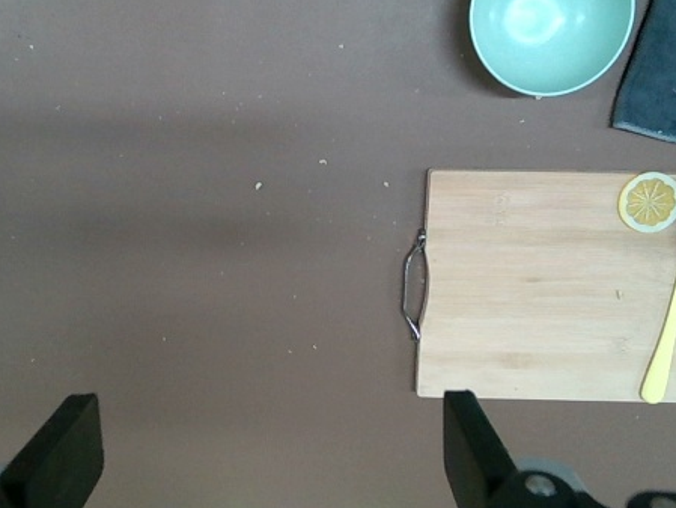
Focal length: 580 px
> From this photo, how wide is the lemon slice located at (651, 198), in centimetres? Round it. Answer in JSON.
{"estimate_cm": 6}
